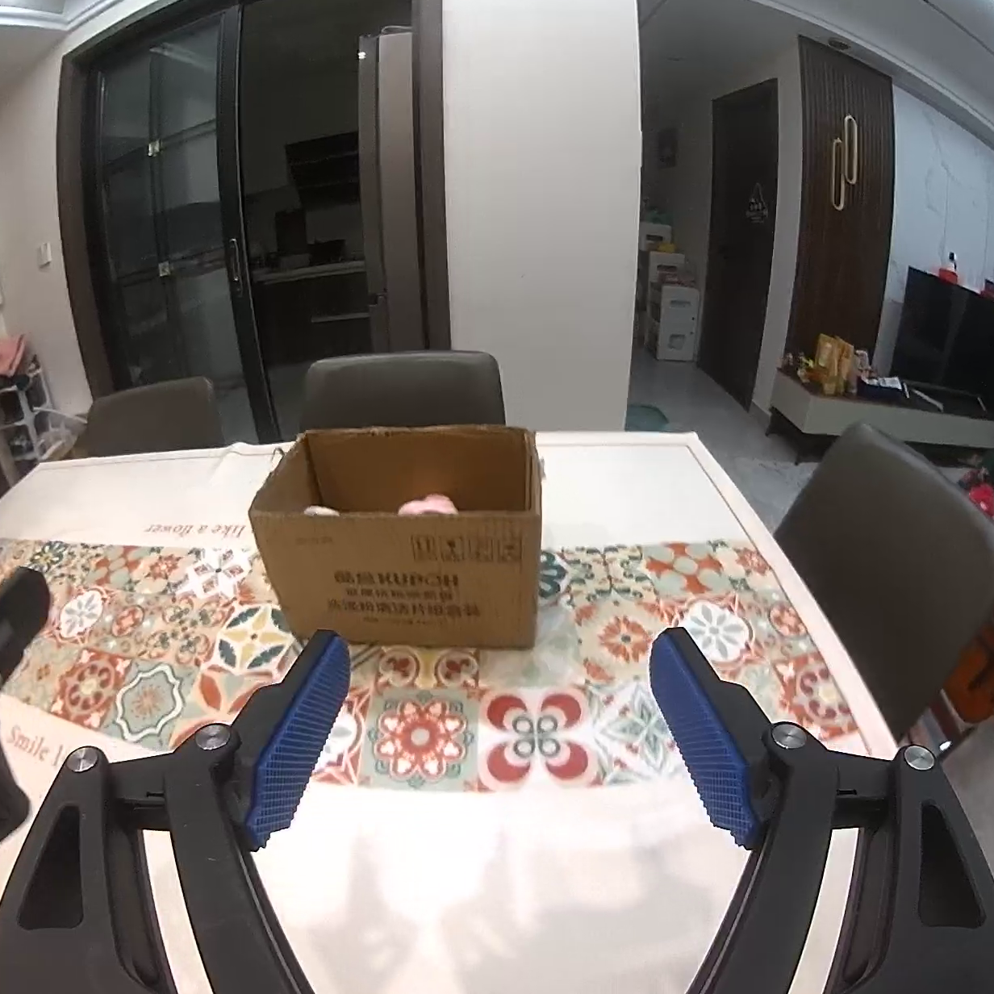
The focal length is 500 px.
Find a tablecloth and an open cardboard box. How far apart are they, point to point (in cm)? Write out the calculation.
Tablecloth: pixel (531, 874), depth ~ 26.5 cm
Open cardboard box: pixel (410, 566), depth ~ 38.0 cm
Gap in the image plane ~ 21.9 cm
Depth gap = 38.0 - 26.5 = 11.5 cm
Distance = sqrt(gap in the image plane**2 + depth gap**2) = sqrt(21.9**2 + 11.5**2) = 24.7 cm
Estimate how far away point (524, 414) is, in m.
1.688
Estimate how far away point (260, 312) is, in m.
1.603
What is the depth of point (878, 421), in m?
2.034
